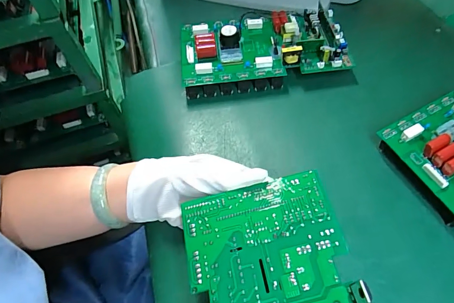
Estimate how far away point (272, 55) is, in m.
0.445
